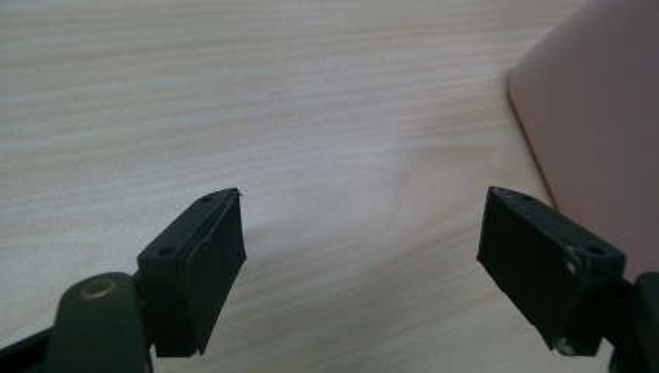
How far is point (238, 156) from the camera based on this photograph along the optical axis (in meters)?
0.14

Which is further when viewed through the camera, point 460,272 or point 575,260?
point 460,272

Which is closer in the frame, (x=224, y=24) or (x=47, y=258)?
(x=47, y=258)

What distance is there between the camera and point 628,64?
117 mm

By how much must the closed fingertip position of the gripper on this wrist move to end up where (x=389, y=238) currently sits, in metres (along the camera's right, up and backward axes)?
(0.015, -0.016, -0.031)

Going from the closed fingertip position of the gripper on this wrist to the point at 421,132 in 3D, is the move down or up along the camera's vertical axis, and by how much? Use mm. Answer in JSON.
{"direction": "up", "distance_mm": 32}

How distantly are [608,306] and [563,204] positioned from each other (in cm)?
10.9

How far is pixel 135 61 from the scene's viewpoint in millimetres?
137

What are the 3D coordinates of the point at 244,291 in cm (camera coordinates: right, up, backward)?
(-3.2, -4.0, -12.8)

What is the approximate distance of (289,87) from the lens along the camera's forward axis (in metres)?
0.15

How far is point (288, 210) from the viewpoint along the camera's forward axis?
138mm

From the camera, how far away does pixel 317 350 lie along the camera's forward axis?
0.13 meters

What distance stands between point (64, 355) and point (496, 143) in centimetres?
17.4

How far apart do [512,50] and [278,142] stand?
137mm

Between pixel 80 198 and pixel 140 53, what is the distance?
6.3 centimetres

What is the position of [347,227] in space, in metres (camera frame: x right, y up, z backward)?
(0.008, -0.018, -0.141)

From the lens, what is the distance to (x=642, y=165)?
12.1cm

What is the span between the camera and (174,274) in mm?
65

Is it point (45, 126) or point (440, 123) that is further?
point (440, 123)

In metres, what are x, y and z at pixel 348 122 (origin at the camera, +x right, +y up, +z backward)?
(0.009, 0.029, -0.151)

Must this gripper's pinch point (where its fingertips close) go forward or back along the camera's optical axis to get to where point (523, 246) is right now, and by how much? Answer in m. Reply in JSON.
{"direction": "back", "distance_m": 0.033}

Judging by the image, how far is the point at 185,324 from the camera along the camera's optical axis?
6.7 cm

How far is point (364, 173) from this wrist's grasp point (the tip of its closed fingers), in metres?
0.04

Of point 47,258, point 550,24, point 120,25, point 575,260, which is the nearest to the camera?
point 575,260

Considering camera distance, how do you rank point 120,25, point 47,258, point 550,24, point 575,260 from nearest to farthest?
point 575,260 → point 47,258 → point 120,25 → point 550,24

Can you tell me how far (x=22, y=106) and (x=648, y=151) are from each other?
0.751 ft

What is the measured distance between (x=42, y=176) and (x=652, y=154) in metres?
0.22
